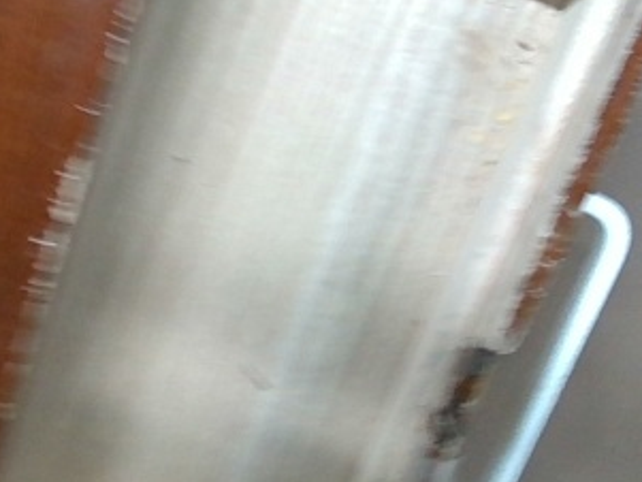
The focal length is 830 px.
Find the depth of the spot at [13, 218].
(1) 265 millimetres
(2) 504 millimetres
(1) 265 millimetres
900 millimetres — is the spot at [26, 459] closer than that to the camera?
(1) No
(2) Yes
(2) Yes
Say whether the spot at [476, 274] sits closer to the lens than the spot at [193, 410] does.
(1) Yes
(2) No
(1) Yes
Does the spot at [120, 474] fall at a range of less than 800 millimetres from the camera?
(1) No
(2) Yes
(2) Yes
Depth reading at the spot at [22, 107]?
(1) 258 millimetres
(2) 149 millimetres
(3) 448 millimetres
(1) 258 millimetres
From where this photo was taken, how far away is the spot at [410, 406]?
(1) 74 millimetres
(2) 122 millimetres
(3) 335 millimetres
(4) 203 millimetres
(3) 335 millimetres
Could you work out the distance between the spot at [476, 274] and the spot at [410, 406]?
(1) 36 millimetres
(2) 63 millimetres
(2) 63 millimetres
